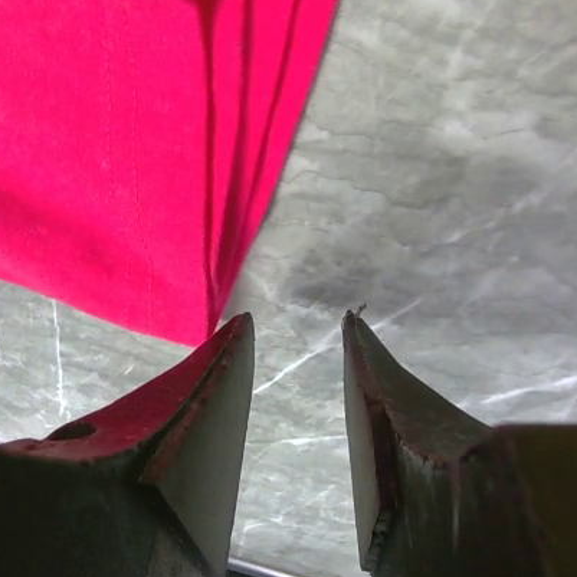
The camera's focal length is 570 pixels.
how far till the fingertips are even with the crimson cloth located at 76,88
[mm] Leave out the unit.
31

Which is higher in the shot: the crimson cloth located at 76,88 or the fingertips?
the crimson cloth located at 76,88

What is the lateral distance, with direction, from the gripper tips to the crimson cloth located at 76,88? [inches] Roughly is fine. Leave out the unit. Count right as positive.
-2

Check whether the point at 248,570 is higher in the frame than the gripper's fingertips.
no

